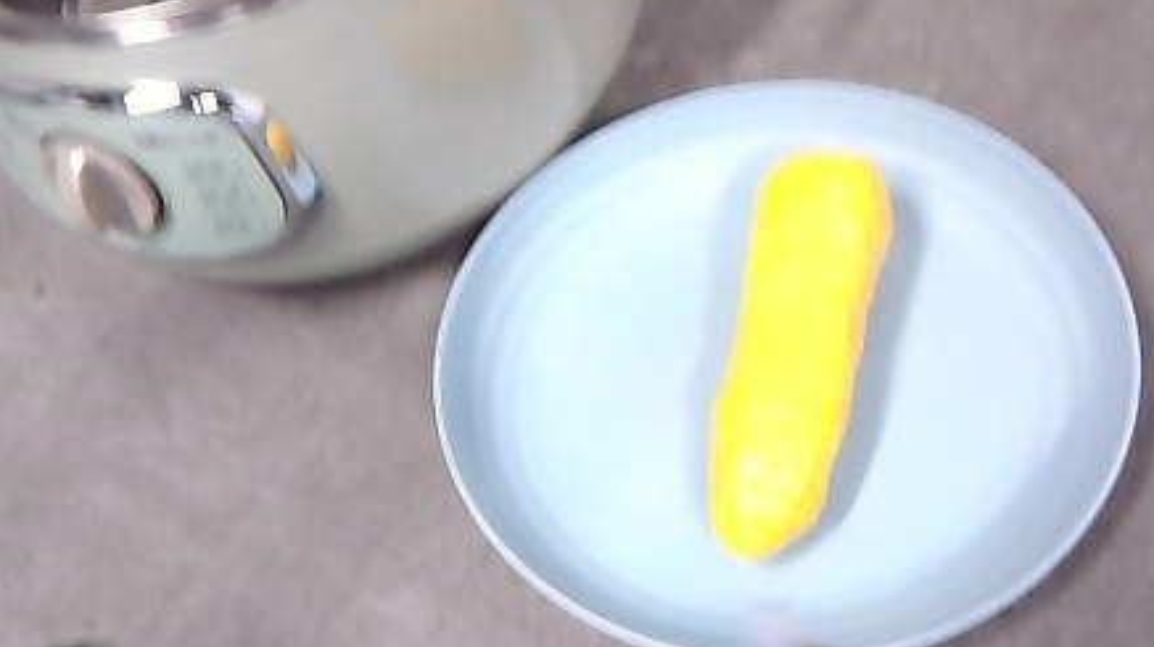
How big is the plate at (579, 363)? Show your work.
True size ≈ 20.0 cm
Opposite edges: (433, 387), (1143, 360)
Size in the image = √((1143 − 433)² + (387 − 360)²) = 711 px
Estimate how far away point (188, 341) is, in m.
0.44
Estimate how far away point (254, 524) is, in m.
0.39
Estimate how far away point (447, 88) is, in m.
0.36
